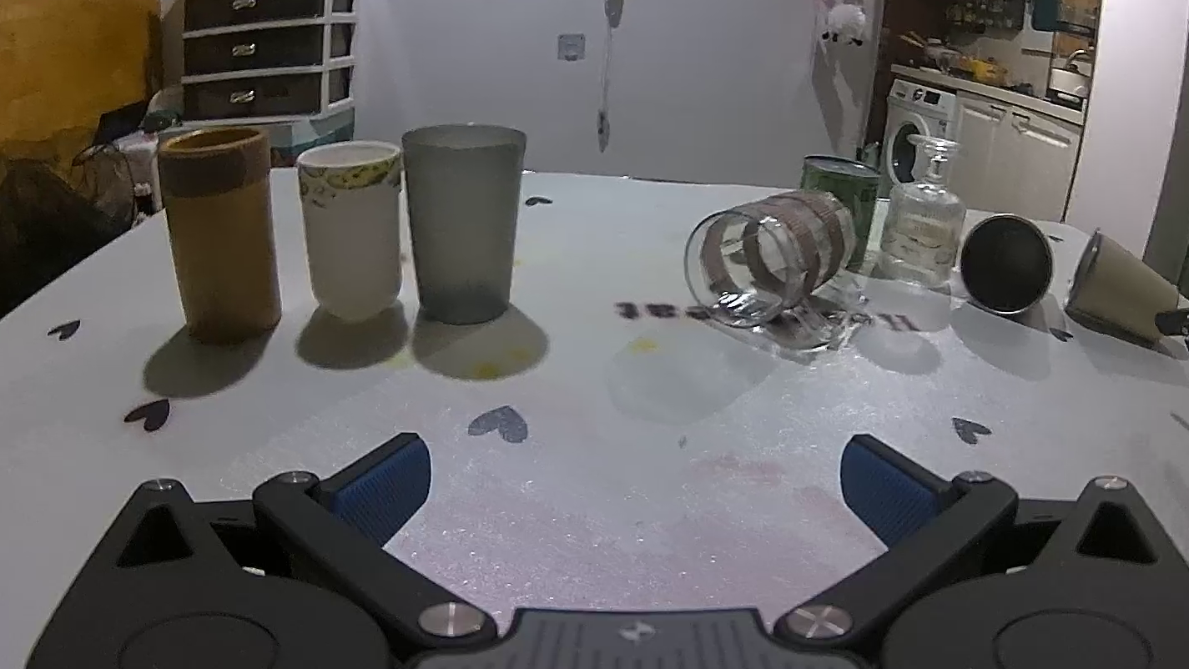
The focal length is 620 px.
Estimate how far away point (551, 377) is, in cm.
32.0
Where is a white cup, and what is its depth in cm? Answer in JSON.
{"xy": [351, 180], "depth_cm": 30.7}
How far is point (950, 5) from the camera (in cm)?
290.9
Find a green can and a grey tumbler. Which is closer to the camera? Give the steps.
Green can: at (843, 177), depth ≈ 48.0 cm
Grey tumbler: at (462, 173), depth ≈ 32.2 cm
Comparison: 32.2 < 48.0
Closer: grey tumbler
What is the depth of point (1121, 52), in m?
1.393
